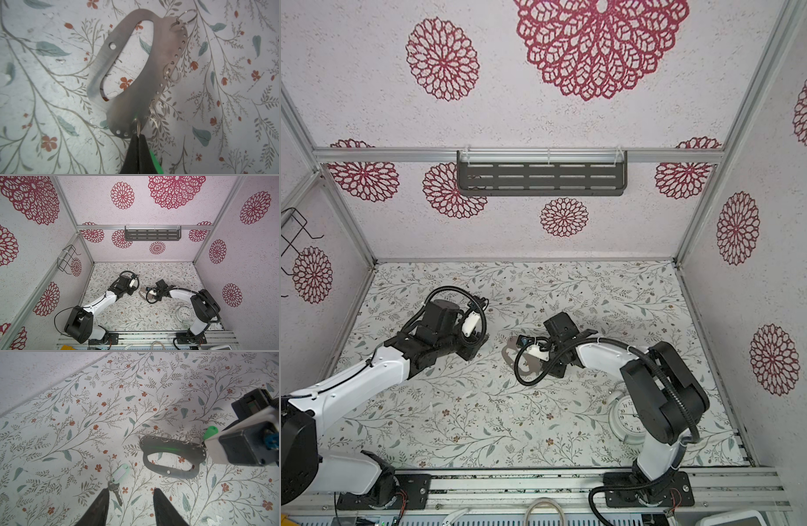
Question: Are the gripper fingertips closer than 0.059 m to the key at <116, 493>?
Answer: Nope

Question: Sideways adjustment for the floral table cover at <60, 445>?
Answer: 0.187 m left

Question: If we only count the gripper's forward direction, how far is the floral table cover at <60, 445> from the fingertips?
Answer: 0.169 m

